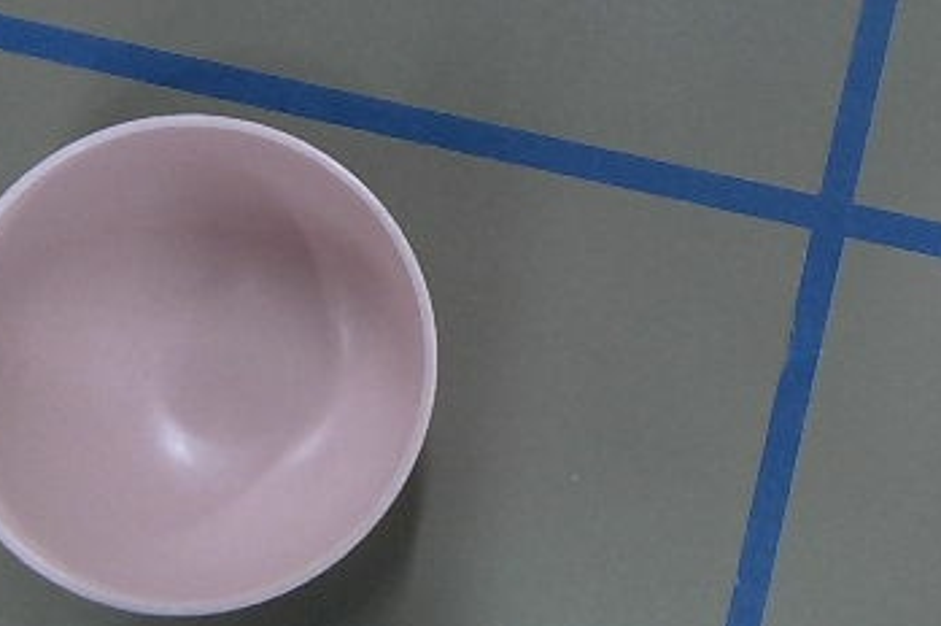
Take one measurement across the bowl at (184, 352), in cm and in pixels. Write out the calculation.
Physical span ≈ 12.3 cm
Edge pixels: (184, 117), (184, 613)
Apparent span = 613 - 117 = 496 px
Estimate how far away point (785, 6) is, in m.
0.373
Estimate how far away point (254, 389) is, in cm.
36.2
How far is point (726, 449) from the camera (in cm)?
37.0
